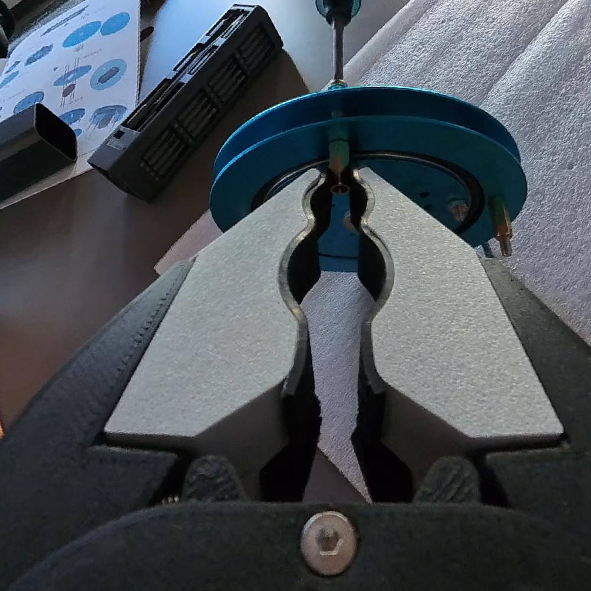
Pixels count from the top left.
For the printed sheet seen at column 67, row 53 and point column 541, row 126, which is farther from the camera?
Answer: The printed sheet seen at column 67, row 53 is deeper.
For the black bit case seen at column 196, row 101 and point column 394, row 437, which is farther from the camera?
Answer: The black bit case seen at column 196, row 101 is deeper.
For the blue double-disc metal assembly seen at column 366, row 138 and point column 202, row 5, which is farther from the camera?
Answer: Point column 202, row 5 is deeper.
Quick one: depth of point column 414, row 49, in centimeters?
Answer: Point column 414, row 49 sits about 29.2 cm away.
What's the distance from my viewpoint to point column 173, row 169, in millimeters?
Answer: Around 339 mm.
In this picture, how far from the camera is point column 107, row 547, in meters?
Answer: Point column 107, row 547 sits about 0.058 m away.
